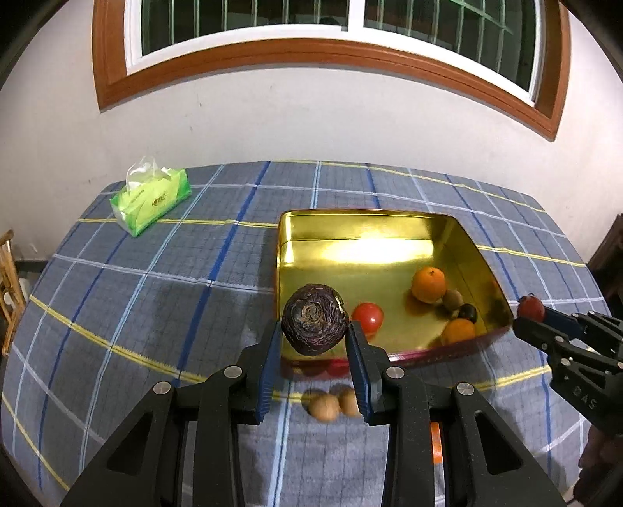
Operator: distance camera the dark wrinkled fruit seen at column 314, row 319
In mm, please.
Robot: 112 millimeters.
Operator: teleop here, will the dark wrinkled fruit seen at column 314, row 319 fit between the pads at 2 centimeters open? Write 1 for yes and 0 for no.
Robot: 0
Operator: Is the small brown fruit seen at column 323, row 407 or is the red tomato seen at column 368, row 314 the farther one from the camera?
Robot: The red tomato.
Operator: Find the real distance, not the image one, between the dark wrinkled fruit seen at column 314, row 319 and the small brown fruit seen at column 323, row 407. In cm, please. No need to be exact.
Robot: 9 centimeters.
